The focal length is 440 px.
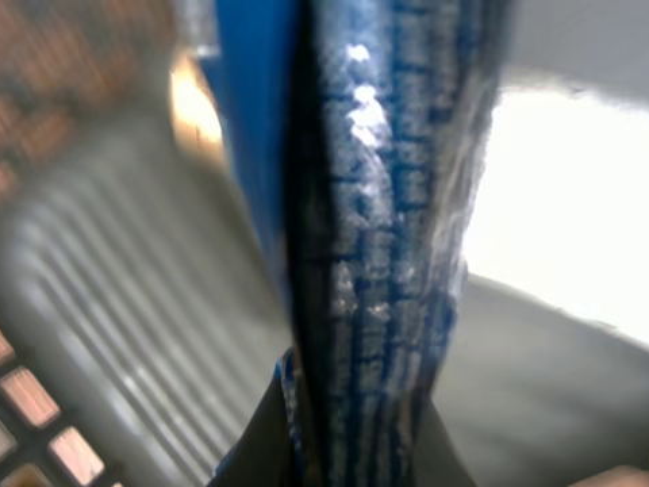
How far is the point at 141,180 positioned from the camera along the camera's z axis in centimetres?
19.4

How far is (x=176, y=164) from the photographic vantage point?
0.618 feet

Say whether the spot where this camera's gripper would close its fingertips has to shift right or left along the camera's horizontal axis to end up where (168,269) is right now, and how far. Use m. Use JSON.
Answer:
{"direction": "left", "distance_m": 0.073}

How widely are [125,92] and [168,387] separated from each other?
13.7 centimetres

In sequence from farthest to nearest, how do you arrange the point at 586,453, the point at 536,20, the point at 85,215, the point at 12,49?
1. the point at 85,215
2. the point at 586,453
3. the point at 536,20
4. the point at 12,49

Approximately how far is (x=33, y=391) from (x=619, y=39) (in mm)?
280

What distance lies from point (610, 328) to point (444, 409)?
0.246 ft

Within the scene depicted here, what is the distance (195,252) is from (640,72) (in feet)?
0.61

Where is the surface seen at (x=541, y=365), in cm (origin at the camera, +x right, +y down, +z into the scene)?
(8.8, 5.0, 17.5)

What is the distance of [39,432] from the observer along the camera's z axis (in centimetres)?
20.0

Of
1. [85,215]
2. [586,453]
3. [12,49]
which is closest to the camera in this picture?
[12,49]

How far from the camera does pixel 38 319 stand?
8.57 inches

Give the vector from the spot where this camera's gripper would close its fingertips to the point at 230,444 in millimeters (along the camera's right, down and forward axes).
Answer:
(-49, 66, 124)

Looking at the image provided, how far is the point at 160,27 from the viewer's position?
6.06 inches

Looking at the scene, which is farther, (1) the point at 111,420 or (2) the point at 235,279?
(1) the point at 111,420

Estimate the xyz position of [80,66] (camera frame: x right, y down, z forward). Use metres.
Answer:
(-0.082, -0.060, 0.150)

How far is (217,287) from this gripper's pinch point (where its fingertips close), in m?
0.12

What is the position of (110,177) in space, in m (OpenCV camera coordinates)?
(-0.094, -0.029, 0.196)

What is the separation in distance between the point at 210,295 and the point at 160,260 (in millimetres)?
28

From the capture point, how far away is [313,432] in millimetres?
63

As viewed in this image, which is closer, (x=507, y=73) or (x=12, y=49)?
(x=12, y=49)

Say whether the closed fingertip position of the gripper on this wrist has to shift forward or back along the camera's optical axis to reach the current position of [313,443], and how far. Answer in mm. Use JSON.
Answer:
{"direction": "back", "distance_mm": 33}

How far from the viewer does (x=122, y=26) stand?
144 millimetres

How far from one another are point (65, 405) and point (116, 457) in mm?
36

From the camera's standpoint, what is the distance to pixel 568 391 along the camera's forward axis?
175mm

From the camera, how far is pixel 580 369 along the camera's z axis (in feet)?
0.56

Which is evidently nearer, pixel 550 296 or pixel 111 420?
pixel 550 296
